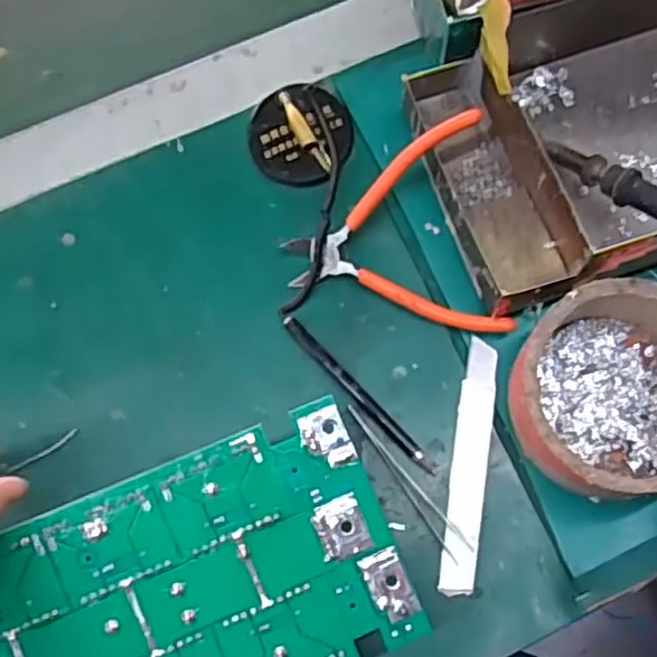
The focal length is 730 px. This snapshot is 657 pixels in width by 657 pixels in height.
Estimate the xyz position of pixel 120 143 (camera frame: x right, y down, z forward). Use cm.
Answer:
(-13.6, -12.0, 52.2)

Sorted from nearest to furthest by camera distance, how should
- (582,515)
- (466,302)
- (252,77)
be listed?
(582,515)
(466,302)
(252,77)

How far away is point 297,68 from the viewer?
52.8 centimetres

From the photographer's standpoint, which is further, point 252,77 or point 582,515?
point 252,77

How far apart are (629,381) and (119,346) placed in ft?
1.061

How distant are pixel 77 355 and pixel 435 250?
0.239 m

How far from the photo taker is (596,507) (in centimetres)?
42.6

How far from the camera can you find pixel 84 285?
1.622 ft

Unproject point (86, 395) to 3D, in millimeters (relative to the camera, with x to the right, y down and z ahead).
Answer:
(-149, 45, 475)

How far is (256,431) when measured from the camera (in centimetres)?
39.7

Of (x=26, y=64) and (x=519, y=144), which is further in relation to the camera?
(x=26, y=64)

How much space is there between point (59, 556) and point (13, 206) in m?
0.243

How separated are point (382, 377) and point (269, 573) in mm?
144

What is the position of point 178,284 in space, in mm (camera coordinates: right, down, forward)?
(-95, -26, 492)

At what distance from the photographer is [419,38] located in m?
0.524

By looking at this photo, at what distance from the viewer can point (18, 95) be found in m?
0.544

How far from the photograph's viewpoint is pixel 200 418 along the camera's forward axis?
1.520 feet

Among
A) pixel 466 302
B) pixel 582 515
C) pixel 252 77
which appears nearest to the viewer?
pixel 582 515

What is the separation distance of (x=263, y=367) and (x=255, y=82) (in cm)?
20.0

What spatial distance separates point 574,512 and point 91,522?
276 millimetres

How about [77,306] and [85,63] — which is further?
[85,63]

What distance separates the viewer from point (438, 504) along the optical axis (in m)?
0.432

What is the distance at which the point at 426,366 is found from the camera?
463 millimetres
